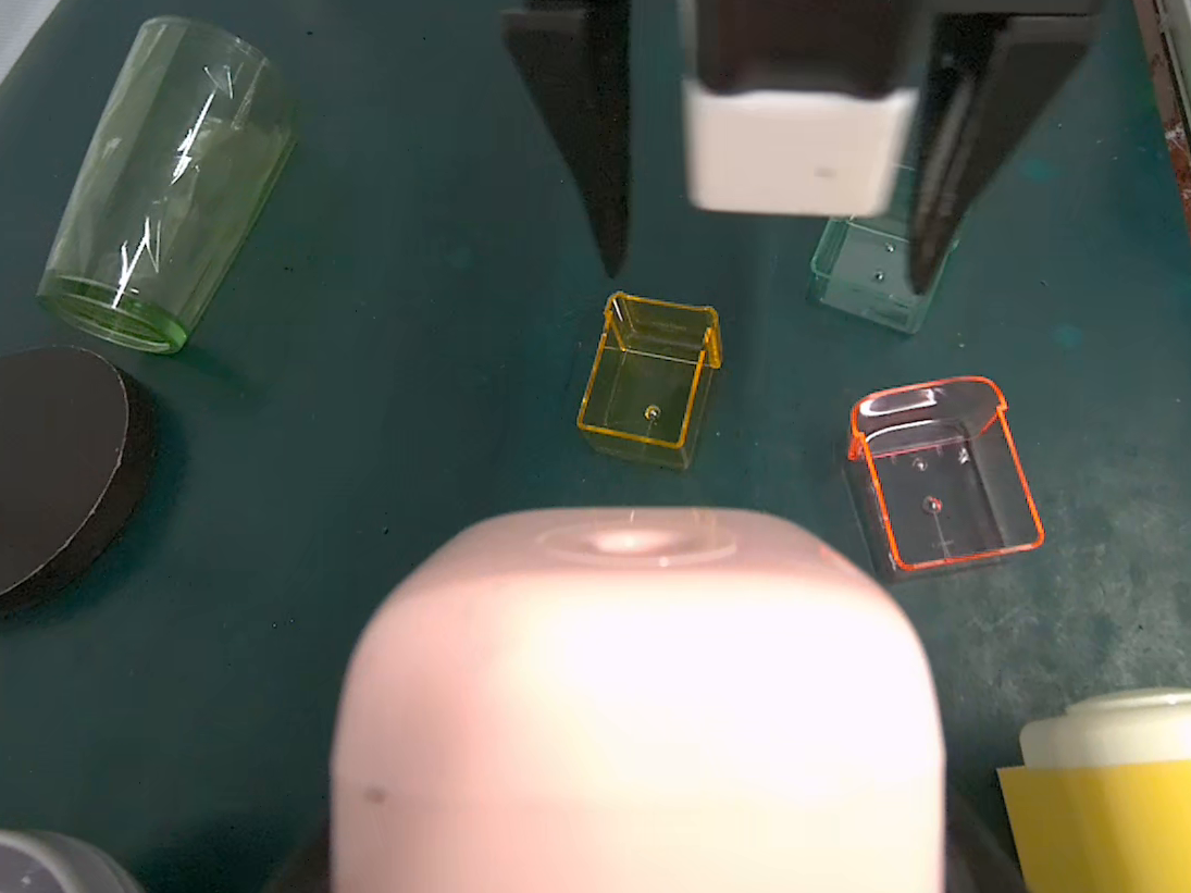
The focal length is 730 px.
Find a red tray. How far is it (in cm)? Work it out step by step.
Pixel: (940, 478)
Endpoints: (911, 386), (964, 567)
Apparent size = sqrt((964 - 911)^2 + (567 - 386)^2) = 189 px
Real size: about 7.0 cm
Depth = focal length * real size / apparent size = 730 * 7.0 / 189 = 27.0 cm
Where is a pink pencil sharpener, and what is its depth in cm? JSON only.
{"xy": [640, 752], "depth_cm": 6.4}
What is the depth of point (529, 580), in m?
0.071
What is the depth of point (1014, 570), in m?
0.268
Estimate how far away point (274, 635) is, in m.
0.297
